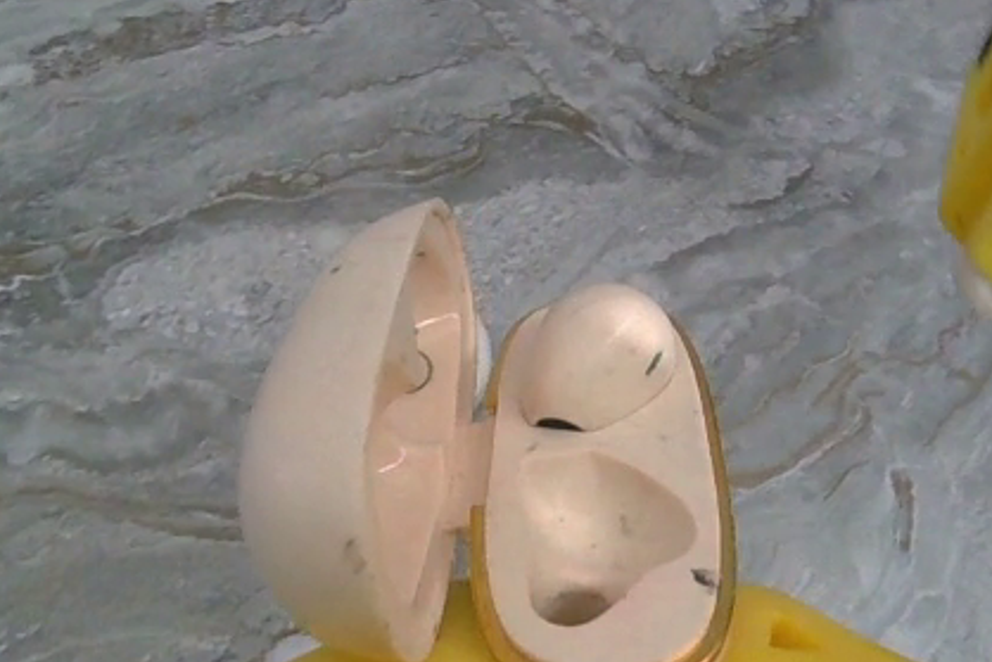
How long is the lid @ (357, 492)? Report lengths in cm.
4.0

Any idea how wide the earbud @ (606, 347) is? Report lengths in cm.
1.3

Could you estimate how far the earbud @ (606, 347) is from the camera? Report lengths in cm.
8.4

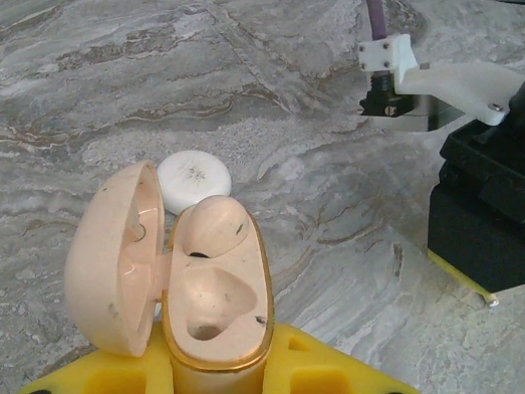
Could you estimate how far the earbud @ (217, 227) is from the camera? Report lengths in cm.
8.3

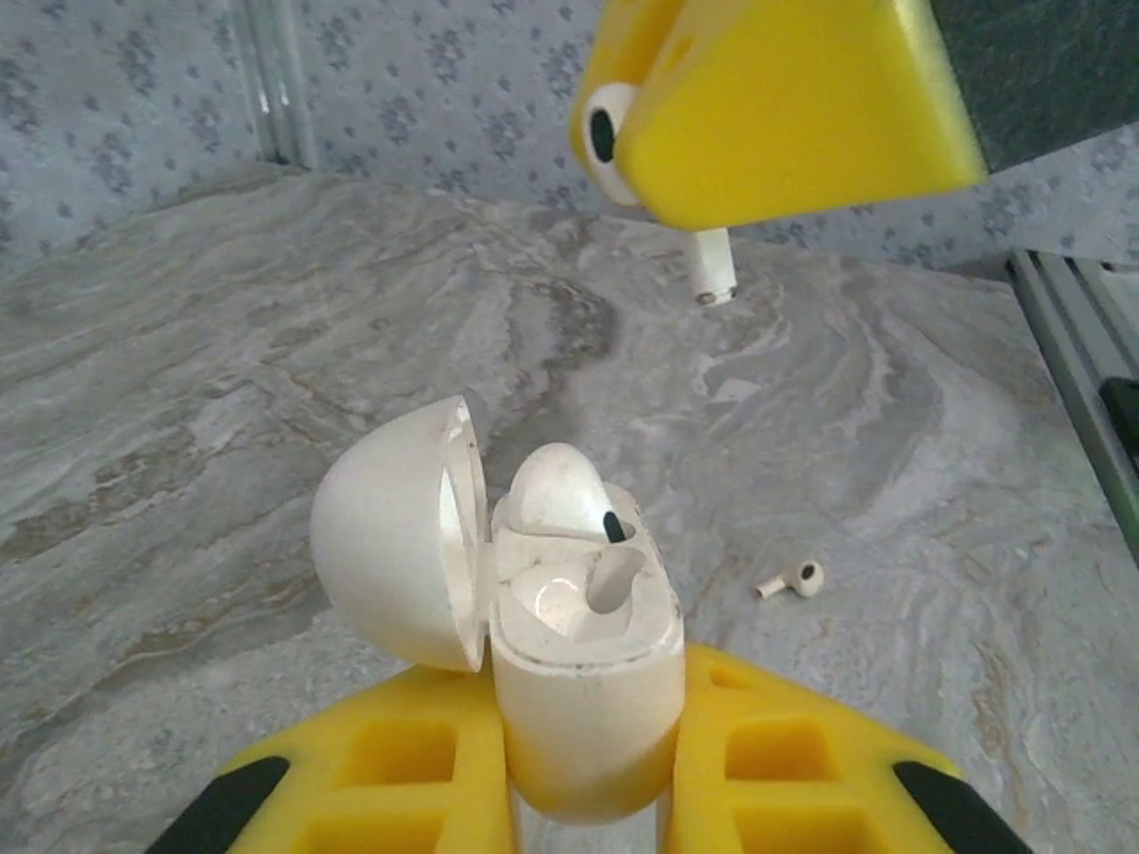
Could you estimate how far the earbud @ (805, 579) is from the camera? Report lengths in cm.
30.8

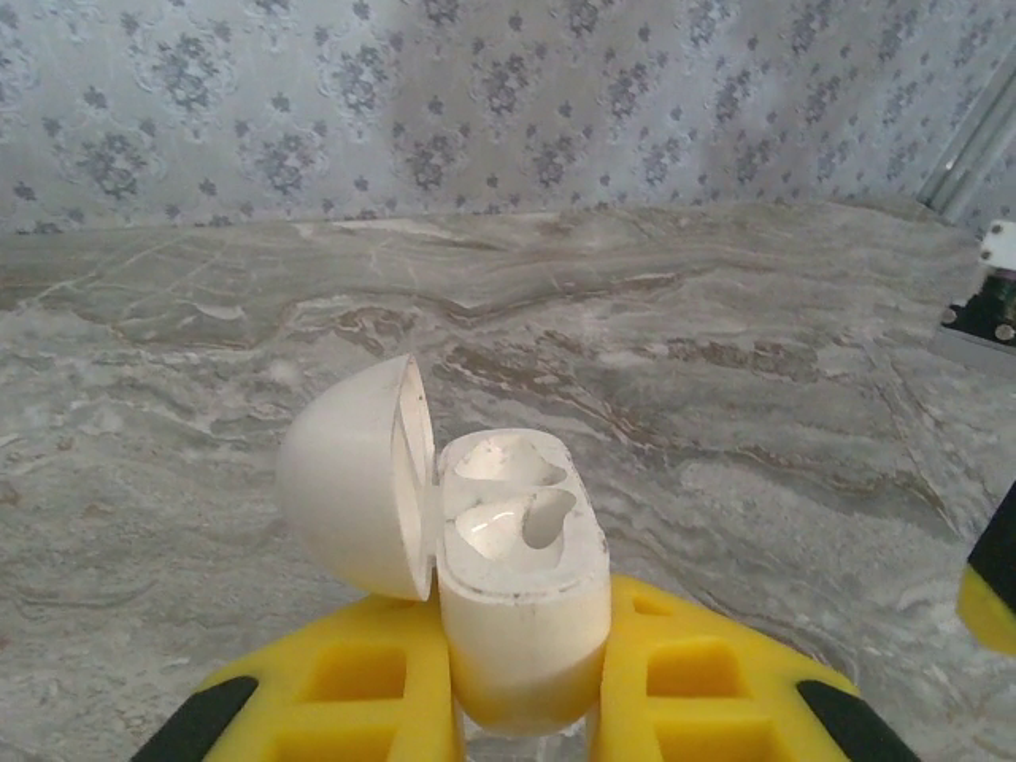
Could you estimate how far the rounded cream-white plastic charging case @ (496, 516) is from the camera? Report lengths in cm.
7.4

